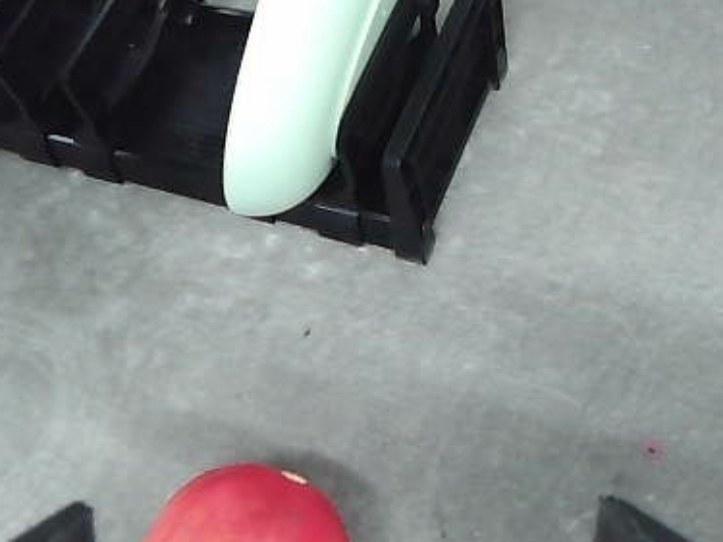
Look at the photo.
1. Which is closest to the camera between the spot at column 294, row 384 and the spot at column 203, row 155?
That would be the spot at column 294, row 384.
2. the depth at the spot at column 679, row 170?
It's about 414 mm away.
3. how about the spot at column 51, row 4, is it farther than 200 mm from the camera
Yes.
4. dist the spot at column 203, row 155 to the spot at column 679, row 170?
About 240 mm apart.
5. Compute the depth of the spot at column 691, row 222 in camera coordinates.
Roughly 400 mm from the viewpoint.
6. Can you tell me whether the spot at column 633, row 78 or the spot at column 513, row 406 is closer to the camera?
Pretty sure it's the spot at column 513, row 406.
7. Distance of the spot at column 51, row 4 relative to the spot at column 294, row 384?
approx 234 mm
